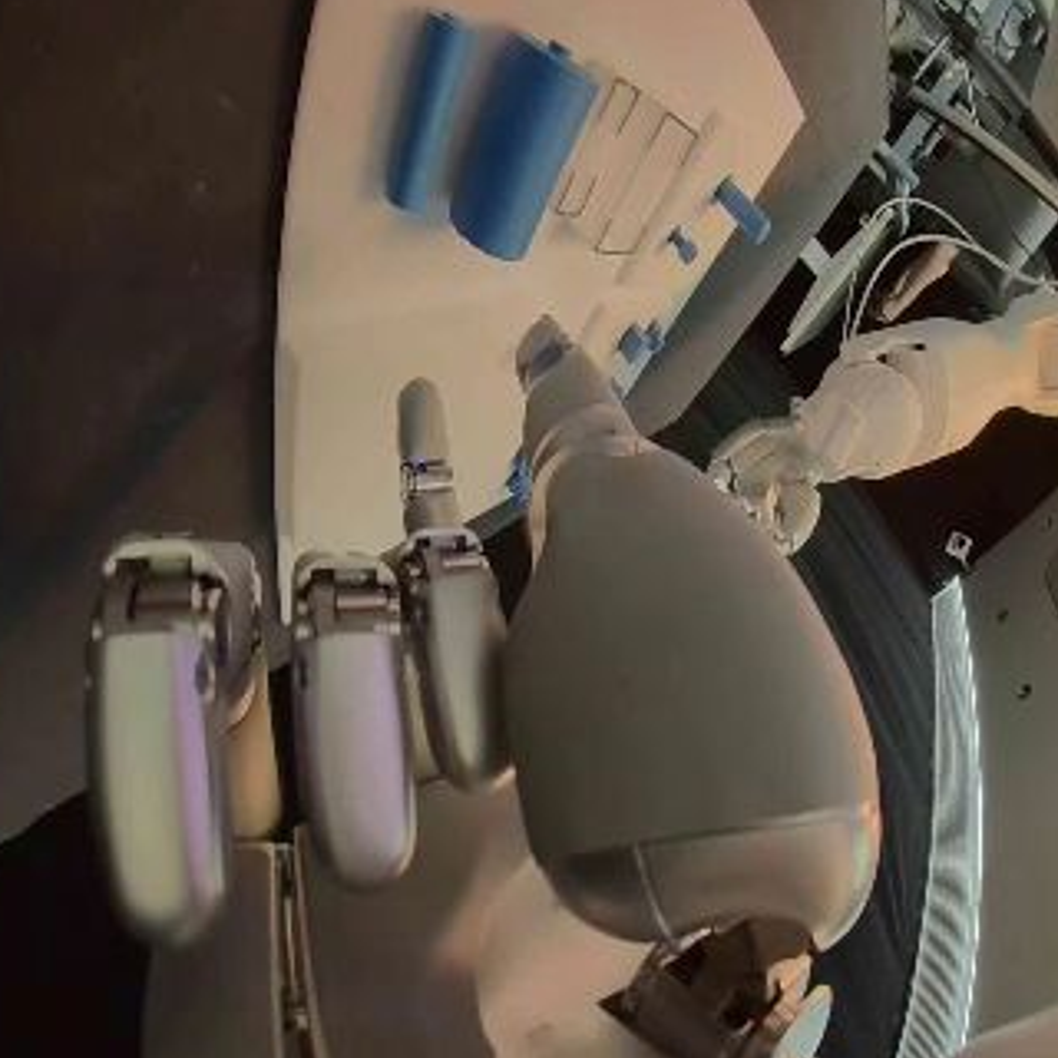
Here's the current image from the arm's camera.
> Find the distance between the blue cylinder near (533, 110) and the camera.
approximately 12.2 cm
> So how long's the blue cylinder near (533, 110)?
approximately 6.2 cm
